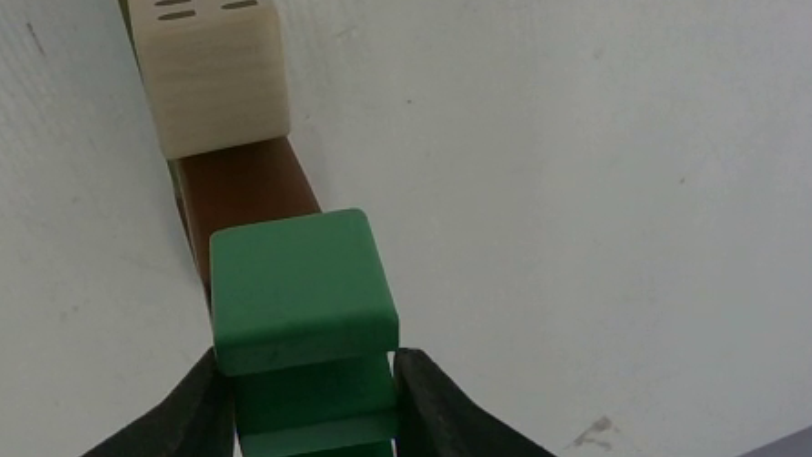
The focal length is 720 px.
### In a pixel editor, which arrow, right or left, would you hold to drag a marker placed on the green stepped block at (332, 405) over to the tan block at (206, 31)?
[a] left
[b] right
a

### Within the frame, could more equal-width items be lined up side by side to the left of the tan block at (206, 31) than to its right?
[a] yes
[b] no
b

